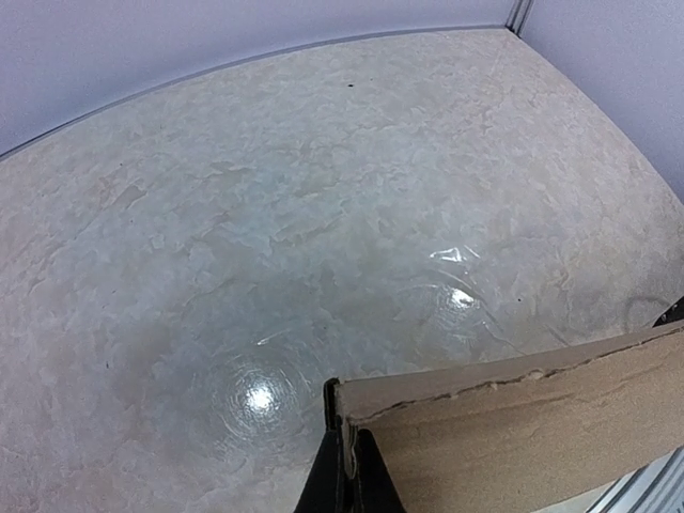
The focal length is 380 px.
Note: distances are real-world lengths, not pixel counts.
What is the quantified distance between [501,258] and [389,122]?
0.723 feet

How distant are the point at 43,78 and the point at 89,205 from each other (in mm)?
239

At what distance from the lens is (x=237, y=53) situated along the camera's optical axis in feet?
1.719

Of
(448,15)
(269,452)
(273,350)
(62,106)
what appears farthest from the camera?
(448,15)

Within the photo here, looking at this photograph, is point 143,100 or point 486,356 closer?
point 486,356

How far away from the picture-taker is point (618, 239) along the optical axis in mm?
404

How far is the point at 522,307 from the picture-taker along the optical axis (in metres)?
0.347

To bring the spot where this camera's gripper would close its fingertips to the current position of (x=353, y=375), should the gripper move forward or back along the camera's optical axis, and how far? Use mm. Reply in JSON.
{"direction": "forward", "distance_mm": 210}

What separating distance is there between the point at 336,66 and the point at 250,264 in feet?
1.128

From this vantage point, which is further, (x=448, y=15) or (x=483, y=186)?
(x=448, y=15)

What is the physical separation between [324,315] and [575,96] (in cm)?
61.0

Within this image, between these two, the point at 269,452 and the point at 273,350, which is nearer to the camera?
the point at 269,452

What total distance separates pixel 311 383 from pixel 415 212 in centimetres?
20.4

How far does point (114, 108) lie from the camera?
0.446m

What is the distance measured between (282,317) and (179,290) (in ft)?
0.335

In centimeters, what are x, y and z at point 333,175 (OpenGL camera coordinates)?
(-1.0, 8.9, -40.7)

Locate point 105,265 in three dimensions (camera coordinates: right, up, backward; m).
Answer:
(-0.242, -0.008, -0.332)

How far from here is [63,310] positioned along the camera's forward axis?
0.303 m

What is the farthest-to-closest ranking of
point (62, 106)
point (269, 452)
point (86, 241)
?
point (62, 106) → point (86, 241) → point (269, 452)

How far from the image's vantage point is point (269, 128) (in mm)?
437

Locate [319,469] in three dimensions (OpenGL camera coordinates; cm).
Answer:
(-0.5, -4.6, -7.2)

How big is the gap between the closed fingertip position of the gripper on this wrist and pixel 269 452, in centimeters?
21.0

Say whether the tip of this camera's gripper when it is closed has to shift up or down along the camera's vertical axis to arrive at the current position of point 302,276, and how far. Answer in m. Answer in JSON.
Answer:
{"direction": "up", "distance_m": 0.033}

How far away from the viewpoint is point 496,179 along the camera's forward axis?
42.9 centimetres

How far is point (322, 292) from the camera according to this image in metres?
0.340

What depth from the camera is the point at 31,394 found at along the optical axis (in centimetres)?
25.8

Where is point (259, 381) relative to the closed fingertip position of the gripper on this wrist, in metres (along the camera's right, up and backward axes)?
(-0.071, -0.051, -0.201)
